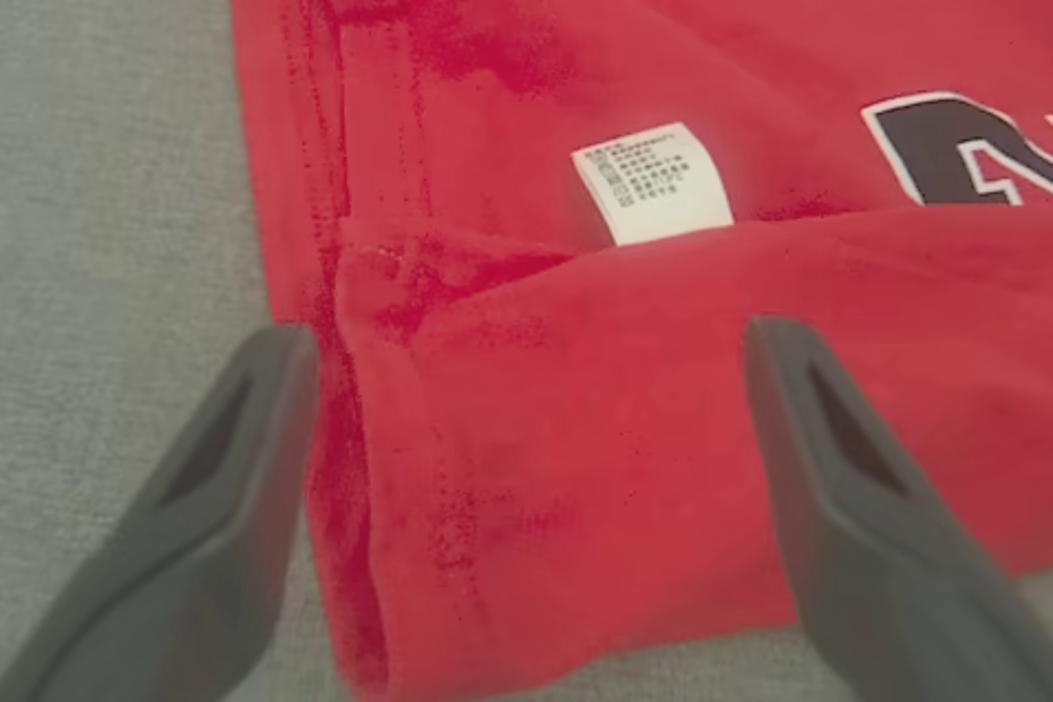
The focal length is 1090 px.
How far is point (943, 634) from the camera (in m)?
0.07
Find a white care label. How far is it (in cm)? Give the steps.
Position in the image: (652, 177)
Opposite edges: (596, 202), (715, 169)
Size in pixels = √((715 − 596)² + (202 − 169)²) = 123 px
True size ≈ 2.7 cm
Distance from the camera = focal length × true size ÷ size in pixels = 1090 × 2.7 ÷ 123 = 23.9 cm
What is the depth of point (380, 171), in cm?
23.2
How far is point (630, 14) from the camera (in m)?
0.25
